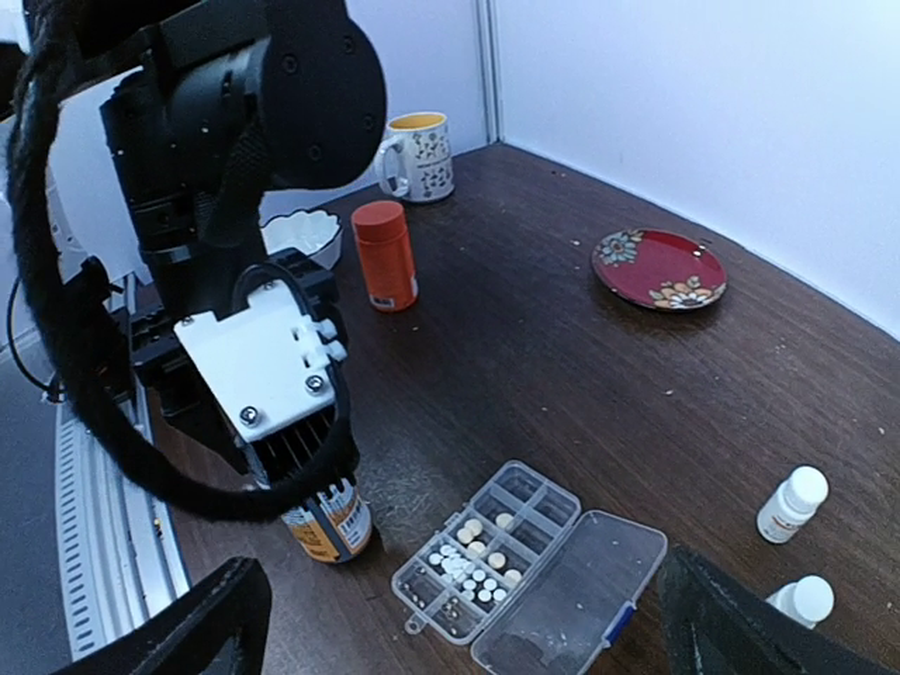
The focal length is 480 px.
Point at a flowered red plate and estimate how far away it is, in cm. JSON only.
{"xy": [661, 270], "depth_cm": 50.6}
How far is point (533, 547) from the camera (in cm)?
28.7
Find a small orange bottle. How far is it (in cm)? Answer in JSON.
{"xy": [380, 221], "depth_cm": 43.5}
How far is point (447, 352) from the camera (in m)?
0.450
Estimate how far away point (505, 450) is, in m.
0.363
